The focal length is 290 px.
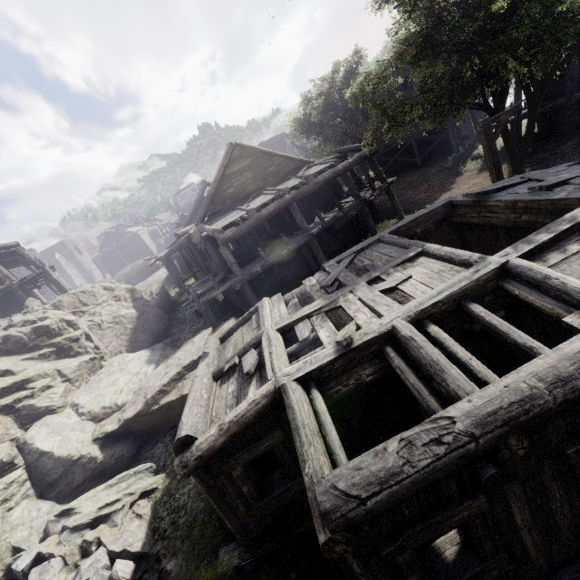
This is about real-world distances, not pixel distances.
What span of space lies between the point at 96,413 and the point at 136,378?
186 cm

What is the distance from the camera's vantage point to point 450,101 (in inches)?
547

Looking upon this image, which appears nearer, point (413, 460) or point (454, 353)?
point (413, 460)

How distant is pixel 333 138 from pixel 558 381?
2881 centimetres

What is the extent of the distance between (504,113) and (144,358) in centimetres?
1856

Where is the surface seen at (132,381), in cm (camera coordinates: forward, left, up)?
(1227, 665, -385)

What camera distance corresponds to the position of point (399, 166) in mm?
32281

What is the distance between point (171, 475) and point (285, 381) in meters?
6.81

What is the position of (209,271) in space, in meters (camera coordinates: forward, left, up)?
(20.41, 5.64, 1.31)

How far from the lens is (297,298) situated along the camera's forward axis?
8.59 metres

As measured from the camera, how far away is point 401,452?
127 inches

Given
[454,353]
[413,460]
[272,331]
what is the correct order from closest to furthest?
[413,460] → [454,353] → [272,331]

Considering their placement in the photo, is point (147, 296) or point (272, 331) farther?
point (147, 296)

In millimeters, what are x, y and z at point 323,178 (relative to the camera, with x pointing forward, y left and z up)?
(16609, -1946, 6410)

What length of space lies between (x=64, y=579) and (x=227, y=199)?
15.7m

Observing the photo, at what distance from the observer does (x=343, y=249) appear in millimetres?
19328

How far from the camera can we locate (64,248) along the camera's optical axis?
64438mm

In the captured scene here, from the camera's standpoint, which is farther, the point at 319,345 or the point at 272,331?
the point at 319,345

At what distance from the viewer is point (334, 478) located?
3.32 meters

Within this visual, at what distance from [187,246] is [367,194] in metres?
13.4

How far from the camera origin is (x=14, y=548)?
25.9 ft

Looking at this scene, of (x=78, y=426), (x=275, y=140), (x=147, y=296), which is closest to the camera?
(x=78, y=426)

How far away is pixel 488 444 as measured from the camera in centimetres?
308
